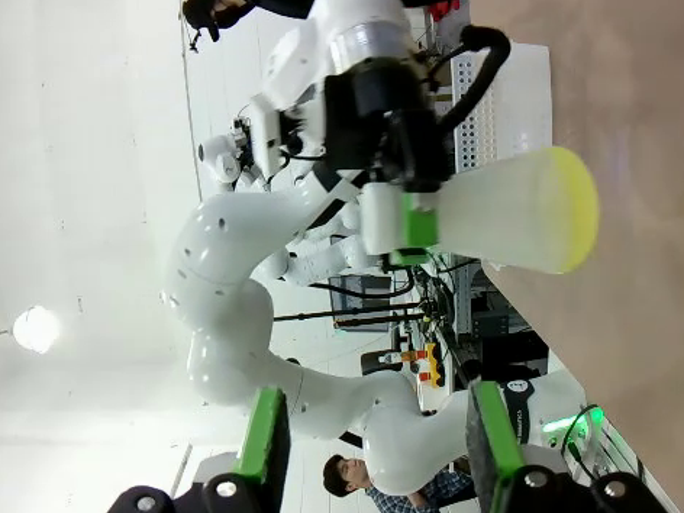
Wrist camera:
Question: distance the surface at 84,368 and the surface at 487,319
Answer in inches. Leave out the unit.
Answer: 162.8

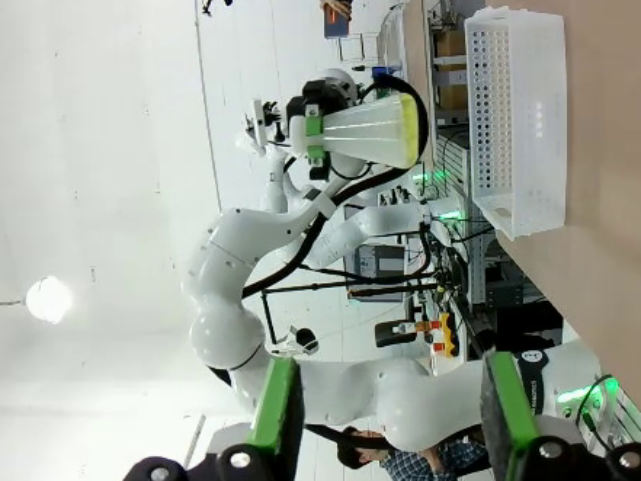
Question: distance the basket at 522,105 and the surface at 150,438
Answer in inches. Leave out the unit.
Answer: 152.7

